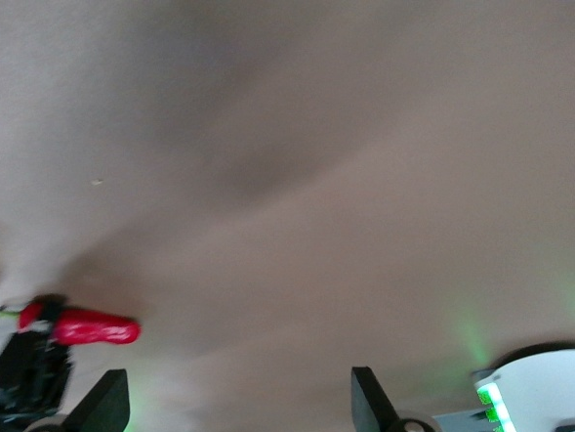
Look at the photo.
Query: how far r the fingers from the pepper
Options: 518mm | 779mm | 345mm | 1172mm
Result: 345mm
